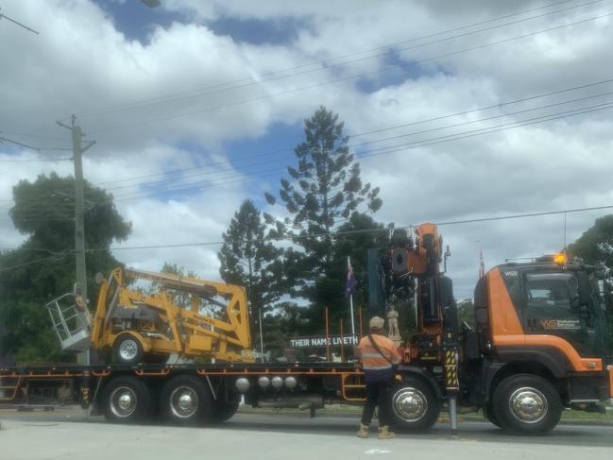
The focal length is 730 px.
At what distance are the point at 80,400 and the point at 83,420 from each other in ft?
1.63

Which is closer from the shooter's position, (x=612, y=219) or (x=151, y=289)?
(x=151, y=289)

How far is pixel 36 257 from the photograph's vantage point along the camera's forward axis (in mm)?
40125

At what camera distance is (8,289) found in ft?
134

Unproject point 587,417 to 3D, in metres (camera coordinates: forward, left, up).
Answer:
(15.59, -5.98, -3.99)

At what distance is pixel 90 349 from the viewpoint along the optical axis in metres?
15.5

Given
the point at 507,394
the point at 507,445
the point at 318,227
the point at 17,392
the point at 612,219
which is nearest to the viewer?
the point at 507,445

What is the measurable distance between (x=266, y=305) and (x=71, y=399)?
3847 cm

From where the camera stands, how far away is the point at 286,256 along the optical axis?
45.1 meters

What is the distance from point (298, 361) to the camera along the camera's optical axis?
44.1ft

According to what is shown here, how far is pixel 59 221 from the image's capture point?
40.2 m

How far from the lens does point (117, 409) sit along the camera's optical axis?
1395 cm

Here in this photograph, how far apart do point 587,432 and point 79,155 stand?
20282 mm

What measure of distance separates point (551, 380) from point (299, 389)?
4.32 m

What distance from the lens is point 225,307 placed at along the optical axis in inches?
599

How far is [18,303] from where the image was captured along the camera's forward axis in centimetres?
3997

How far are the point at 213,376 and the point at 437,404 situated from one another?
420 cm

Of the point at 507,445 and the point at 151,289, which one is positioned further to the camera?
the point at 151,289

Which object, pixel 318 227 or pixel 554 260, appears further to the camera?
pixel 318 227

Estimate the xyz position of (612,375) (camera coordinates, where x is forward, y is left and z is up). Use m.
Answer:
(11.22, -4.70, -2.23)

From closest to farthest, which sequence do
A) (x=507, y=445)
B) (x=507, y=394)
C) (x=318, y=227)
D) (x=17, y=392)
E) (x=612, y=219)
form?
(x=507, y=445) → (x=507, y=394) → (x=17, y=392) → (x=612, y=219) → (x=318, y=227)

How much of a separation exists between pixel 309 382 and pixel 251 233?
4372 centimetres

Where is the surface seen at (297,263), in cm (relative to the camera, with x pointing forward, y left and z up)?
(4400, 51, -199)
